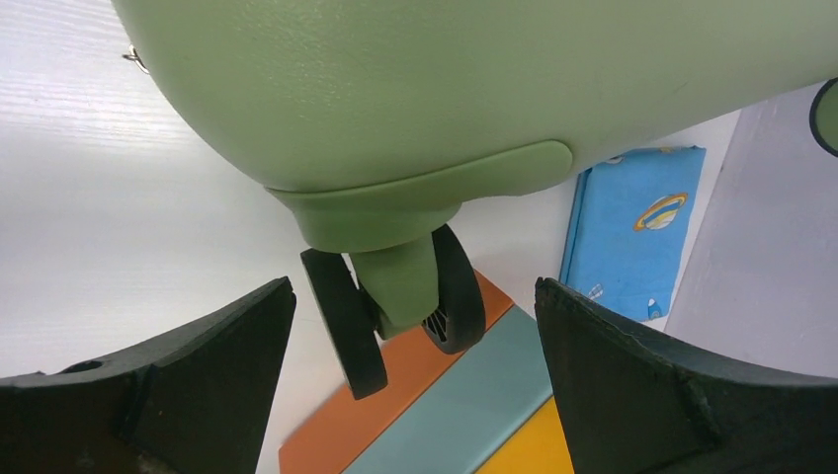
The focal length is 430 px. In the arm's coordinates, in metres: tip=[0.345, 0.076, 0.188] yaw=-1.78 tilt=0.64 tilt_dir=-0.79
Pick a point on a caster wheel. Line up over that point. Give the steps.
Caster wheel: pixel (344, 310)
Spot straight below the gripper: (412, 286)
Error right in the image ~ -0.026 m
Error up in the image ~ 0.002 m
Image right, in the arm's axes = (cos(yaw), sin(yaw)) = (cos(-1.78), sin(-1.78)) = (-0.208, -0.978)
Image up, in the arm's axes = (-sin(yaw), cos(yaw)) = (0.978, -0.208)
Move = error right * image right + error up * image up = -0.026 * (-0.208, -0.978) + 0.002 * (0.978, -0.208) = (0.007, 0.025) m
Target = tip + move = (0.345, 0.076) + (0.007, 0.025) = (0.352, 0.101) m
Distance to move = sqrt(0.007**2 + 0.025**2) = 0.026 m
Lined up before the move (within 0.02 m)? 0.026 >= 0.02, so no
